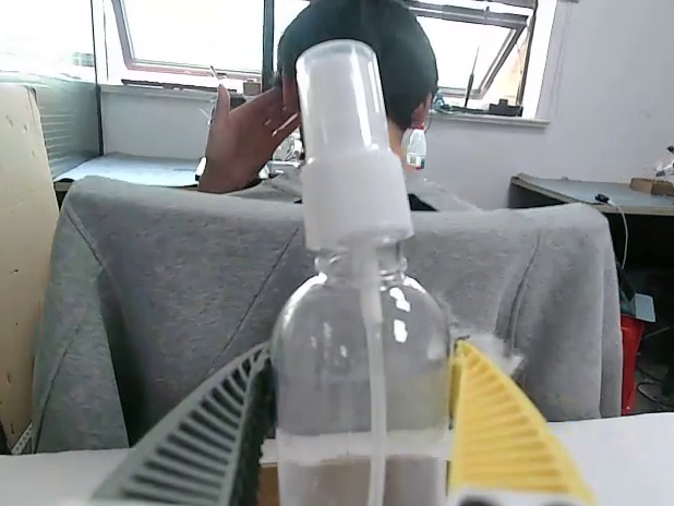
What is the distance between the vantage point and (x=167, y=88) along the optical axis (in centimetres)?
235.9

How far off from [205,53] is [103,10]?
0.480 meters

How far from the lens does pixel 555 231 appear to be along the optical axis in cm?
44.7

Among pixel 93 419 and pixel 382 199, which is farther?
pixel 93 419

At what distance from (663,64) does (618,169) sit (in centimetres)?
58.5

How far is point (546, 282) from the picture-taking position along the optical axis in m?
0.452

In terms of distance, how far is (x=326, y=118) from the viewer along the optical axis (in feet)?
0.361

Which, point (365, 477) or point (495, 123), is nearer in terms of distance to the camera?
point (365, 477)

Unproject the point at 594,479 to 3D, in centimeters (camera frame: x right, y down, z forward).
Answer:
(19.3, 17.0, 36.9)

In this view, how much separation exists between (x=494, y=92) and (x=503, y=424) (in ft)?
9.101

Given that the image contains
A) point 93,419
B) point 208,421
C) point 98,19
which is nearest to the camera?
point 208,421

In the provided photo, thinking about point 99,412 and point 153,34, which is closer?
point 99,412

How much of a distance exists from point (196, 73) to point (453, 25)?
129.2cm

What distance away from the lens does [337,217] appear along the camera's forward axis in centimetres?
10.5

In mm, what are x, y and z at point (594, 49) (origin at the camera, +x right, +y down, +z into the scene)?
(1347, -1063, 2581)

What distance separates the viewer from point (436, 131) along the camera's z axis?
2.589 meters

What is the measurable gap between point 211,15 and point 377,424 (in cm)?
255.7

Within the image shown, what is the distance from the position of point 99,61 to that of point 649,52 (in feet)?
9.060

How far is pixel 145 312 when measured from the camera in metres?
0.409

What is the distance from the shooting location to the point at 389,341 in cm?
10.7

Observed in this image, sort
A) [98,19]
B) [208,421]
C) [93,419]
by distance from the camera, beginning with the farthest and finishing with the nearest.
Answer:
1. [98,19]
2. [93,419]
3. [208,421]

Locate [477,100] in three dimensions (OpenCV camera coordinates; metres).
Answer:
(0.737, -0.800, 2.598)

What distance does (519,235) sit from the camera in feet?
1.455
